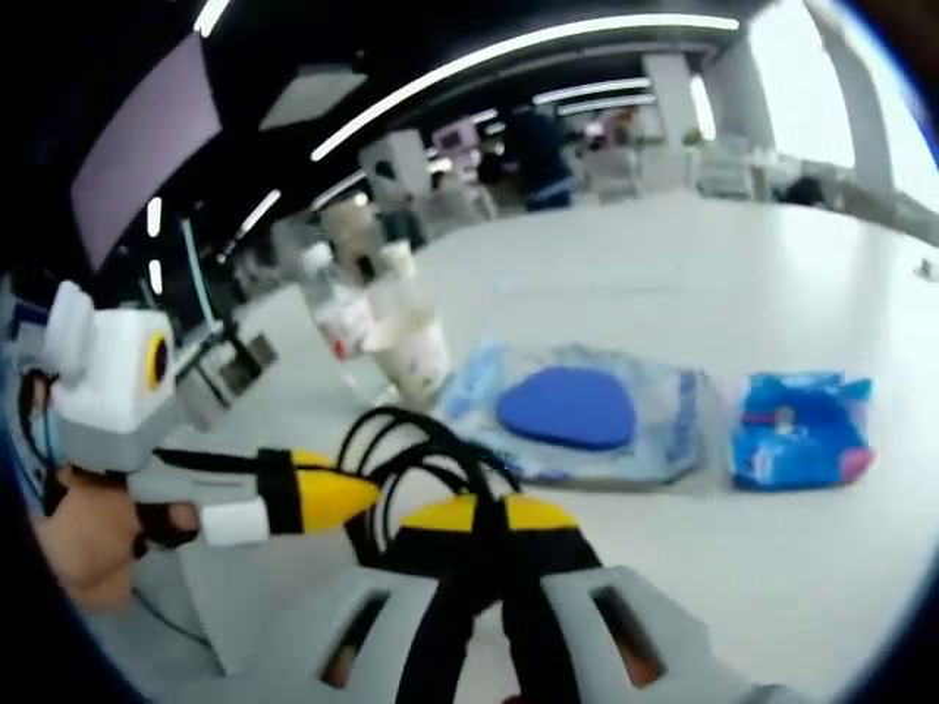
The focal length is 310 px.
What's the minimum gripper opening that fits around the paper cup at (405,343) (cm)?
6.2

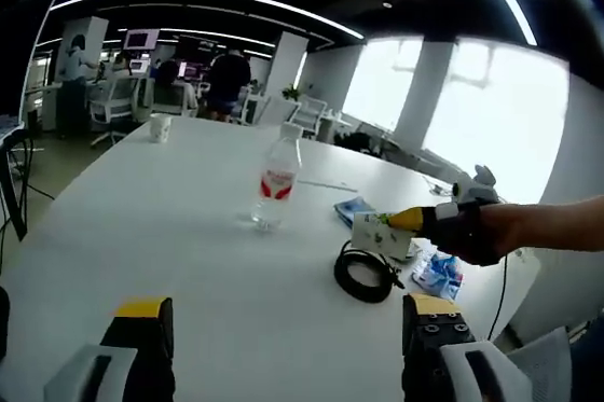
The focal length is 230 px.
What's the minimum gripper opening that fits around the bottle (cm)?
4.9

